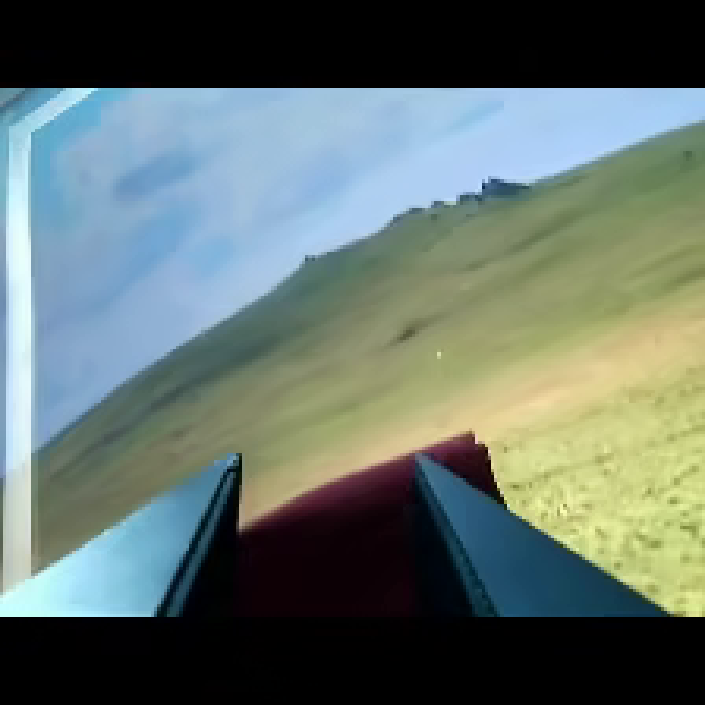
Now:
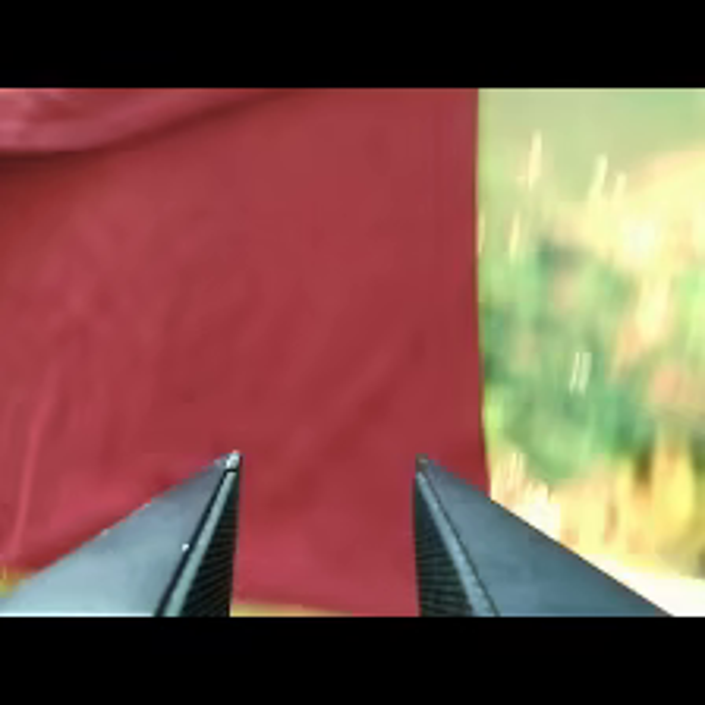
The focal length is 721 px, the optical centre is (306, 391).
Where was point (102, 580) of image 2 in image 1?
on the gripper
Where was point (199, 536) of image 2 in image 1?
on the gripper
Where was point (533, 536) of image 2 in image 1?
on the gripper
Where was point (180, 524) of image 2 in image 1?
on the gripper
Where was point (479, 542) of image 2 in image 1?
on the gripper
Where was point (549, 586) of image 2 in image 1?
on the gripper
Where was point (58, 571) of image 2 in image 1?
on the gripper
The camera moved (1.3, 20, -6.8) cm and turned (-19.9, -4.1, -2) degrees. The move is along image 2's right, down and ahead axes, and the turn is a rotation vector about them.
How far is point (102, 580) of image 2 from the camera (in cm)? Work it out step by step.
Same point in image 1: it moves with the camera, so can't triangulate
Estimated depth ≈ 10.5 cm
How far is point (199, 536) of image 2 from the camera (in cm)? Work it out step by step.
Same point in image 1: it moves with the camera, so can't triangulate
Estimated depth ≈ 12.8 cm
